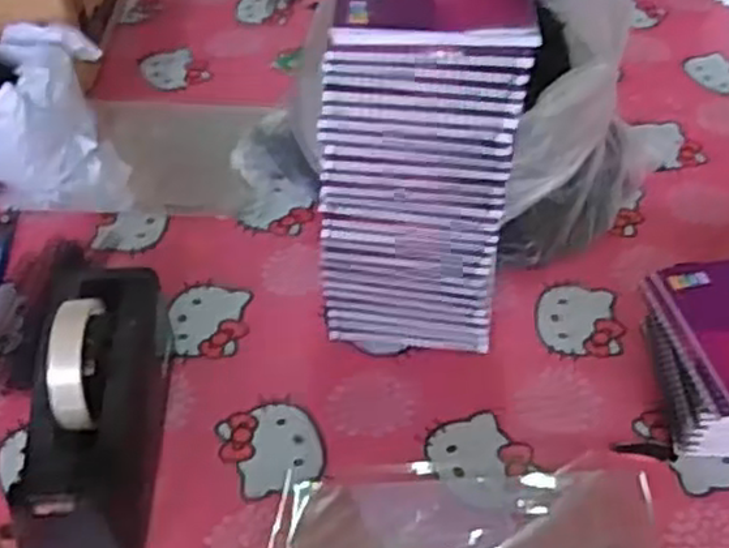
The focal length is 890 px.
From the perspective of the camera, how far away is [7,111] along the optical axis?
810 millimetres

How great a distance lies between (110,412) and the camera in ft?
2.034

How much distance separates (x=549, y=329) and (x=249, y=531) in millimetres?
302

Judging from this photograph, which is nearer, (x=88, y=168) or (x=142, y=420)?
(x=142, y=420)

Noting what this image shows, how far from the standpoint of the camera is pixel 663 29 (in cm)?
111.4

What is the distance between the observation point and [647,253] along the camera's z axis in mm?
814

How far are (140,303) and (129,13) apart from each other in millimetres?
617

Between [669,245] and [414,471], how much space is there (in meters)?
0.340

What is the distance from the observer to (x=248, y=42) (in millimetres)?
1102

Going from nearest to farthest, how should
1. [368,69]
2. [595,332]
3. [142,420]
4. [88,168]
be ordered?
[368,69], [142,420], [595,332], [88,168]

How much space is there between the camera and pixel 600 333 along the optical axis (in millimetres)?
751

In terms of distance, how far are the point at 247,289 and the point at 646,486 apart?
372 mm

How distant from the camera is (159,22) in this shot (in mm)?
1130

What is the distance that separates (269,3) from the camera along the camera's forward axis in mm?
1150

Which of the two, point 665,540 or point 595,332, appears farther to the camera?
point 595,332

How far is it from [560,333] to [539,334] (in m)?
0.019

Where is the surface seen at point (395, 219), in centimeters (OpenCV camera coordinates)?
(2.4, -4.1, 65.8)

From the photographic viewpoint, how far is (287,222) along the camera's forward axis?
85.3 cm

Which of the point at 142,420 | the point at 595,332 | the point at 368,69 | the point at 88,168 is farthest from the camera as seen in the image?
the point at 88,168

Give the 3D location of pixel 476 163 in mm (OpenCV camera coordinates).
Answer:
(77, -76, 604)

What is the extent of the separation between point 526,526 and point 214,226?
40.7cm

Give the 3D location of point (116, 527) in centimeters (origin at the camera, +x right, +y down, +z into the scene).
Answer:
(-16.6, 17.0, 61.4)

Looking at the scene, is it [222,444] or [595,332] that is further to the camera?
[595,332]
